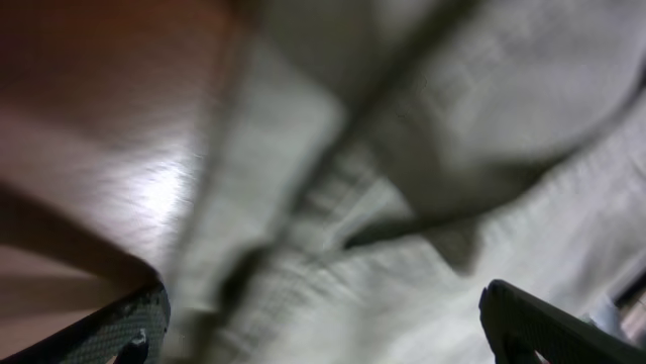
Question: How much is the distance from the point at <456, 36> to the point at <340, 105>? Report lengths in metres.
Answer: It comes to 0.047 metres.

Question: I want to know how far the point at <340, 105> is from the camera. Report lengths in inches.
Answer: It's about 3.9 inches away.

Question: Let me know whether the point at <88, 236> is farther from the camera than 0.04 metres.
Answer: yes

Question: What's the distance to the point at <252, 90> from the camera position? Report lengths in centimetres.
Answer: Roughly 8.3 centimetres from the viewpoint.

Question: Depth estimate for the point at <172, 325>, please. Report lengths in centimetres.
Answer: Around 10.7 centimetres.

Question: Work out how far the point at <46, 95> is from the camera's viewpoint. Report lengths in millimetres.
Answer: 63 millimetres from the camera.

